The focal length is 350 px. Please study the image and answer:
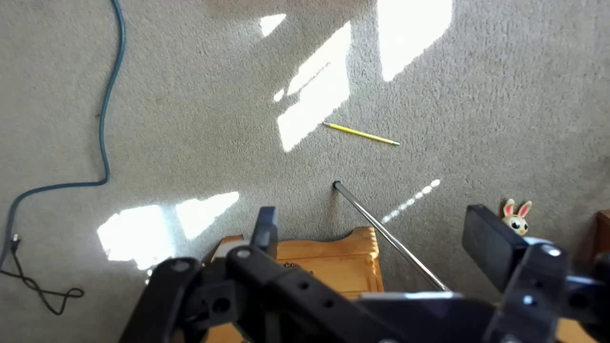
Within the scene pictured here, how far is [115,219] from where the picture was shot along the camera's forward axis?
89.7 centimetres

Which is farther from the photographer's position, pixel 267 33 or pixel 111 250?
pixel 111 250

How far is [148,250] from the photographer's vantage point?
0.925 metres

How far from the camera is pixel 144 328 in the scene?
0.275 ft

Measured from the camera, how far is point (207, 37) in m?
0.710

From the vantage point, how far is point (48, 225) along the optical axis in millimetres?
917

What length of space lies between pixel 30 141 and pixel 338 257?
30.49 inches

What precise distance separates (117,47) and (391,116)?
593 mm

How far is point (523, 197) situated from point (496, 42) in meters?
0.343

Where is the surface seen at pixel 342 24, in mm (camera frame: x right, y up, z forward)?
(67, 288, 672)

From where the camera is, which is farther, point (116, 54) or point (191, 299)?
point (116, 54)

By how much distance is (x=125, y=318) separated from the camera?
1018 millimetres

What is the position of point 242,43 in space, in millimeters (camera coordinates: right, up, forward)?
(-131, 265, 707)

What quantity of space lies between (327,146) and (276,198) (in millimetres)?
181

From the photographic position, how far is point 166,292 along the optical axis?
96mm

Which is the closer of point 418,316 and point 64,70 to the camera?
point 418,316

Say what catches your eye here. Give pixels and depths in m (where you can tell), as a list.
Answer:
- cable (104, 110)
- pencil (360, 133): 0.749 m

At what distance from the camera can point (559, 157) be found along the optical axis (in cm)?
72.7
